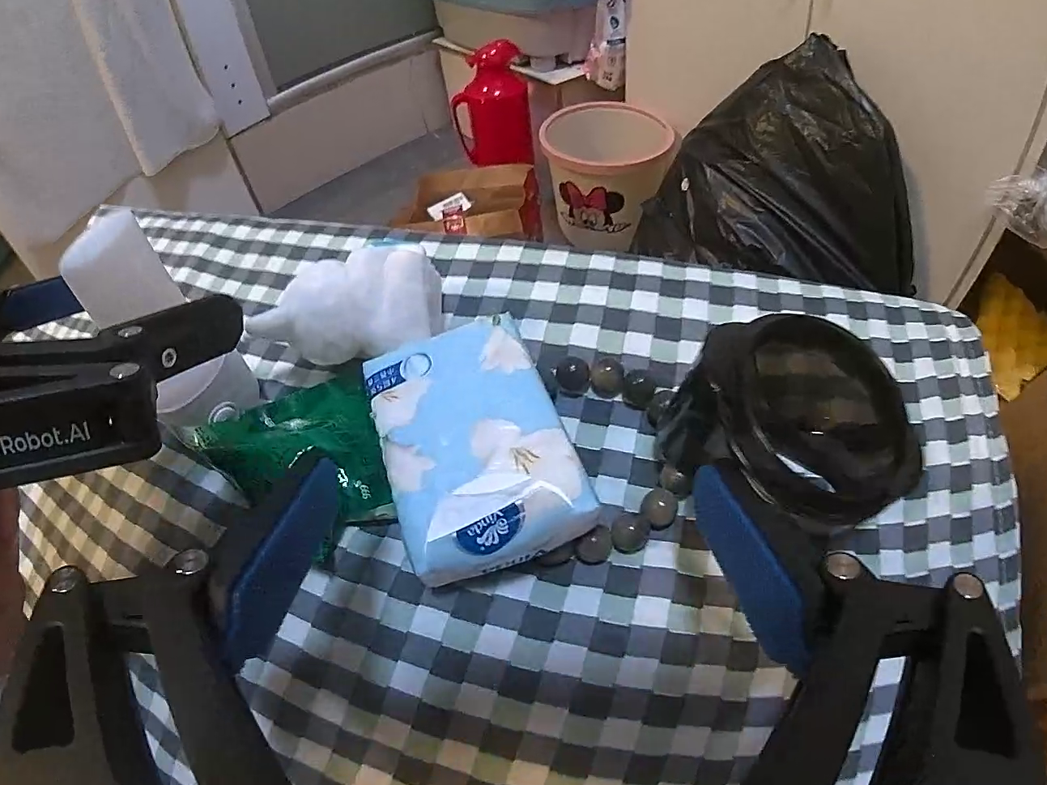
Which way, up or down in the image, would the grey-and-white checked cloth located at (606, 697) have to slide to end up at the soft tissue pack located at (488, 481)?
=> up
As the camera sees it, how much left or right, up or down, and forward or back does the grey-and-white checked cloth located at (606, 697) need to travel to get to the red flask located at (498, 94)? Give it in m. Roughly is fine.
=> 0.06 to the left, 0.51 up, 0.73 forward
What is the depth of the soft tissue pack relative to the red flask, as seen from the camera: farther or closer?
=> closer
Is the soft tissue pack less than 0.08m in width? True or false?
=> true
